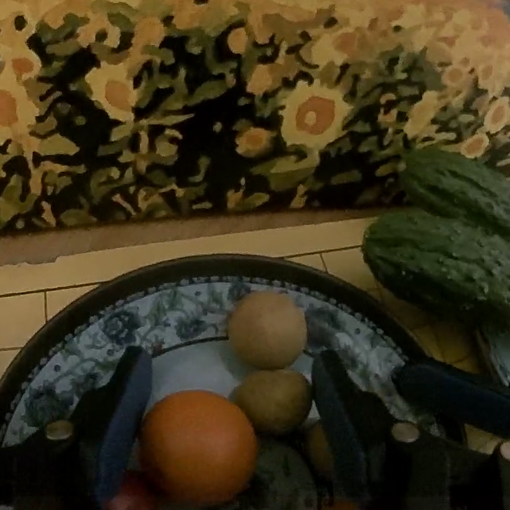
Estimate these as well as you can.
**Which way must the camera pan, right or left, for the sunflower painting to arrive at the middle of the frame?**
left

**In image pixels, stepping by dx = x of the brown fruit seen at [267, 327] minus x of the sunflower painting moves you which way, left or right?**
right

